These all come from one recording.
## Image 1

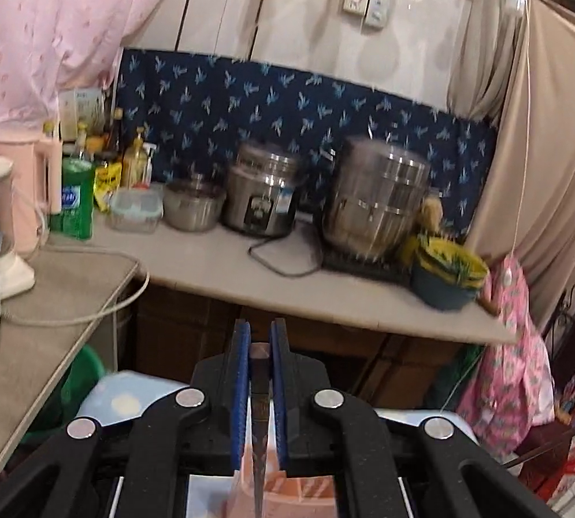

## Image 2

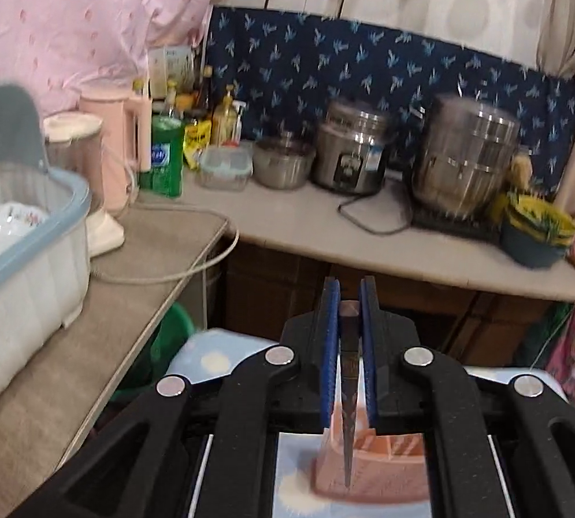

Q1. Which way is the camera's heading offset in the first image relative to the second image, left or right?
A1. right

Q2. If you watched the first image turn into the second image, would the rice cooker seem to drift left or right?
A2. right

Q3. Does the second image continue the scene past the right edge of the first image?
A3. no

